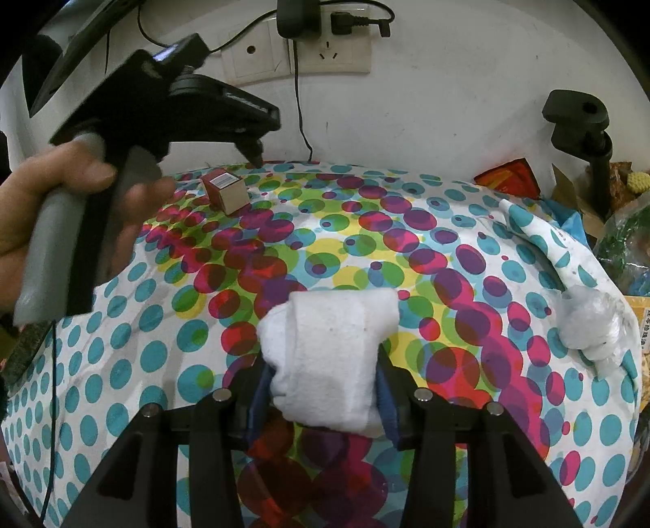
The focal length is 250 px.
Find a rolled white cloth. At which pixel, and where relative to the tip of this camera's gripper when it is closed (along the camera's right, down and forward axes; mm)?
(329,349), offset (3, -10, -37)

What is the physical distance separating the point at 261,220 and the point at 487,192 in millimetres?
254

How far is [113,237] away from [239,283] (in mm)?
97

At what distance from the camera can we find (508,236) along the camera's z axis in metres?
0.18

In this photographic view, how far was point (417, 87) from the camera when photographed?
0.616 ft

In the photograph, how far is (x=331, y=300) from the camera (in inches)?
3.93

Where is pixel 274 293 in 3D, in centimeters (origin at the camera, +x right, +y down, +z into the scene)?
(-3.0, 0.8, 16.4)

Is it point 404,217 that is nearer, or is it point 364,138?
point 404,217

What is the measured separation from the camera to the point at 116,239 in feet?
0.29

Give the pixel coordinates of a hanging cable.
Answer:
(296, 80)

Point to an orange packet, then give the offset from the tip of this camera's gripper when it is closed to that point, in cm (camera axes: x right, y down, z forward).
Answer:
(510, 179), offset (22.3, -15.6, 8.3)

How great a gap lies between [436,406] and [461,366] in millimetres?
68

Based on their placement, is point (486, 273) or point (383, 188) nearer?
point (486, 273)

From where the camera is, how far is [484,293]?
147mm

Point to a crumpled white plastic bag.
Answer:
(589, 325)

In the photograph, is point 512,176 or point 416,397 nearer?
point 416,397

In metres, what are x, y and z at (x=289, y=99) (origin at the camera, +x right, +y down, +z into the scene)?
(-0.035, -0.210, 0.232)

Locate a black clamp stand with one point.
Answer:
(585, 122)

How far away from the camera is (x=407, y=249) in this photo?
0.589 ft

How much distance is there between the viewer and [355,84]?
8.01 inches

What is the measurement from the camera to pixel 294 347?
9.1 cm

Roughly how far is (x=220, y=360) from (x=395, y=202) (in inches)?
7.86
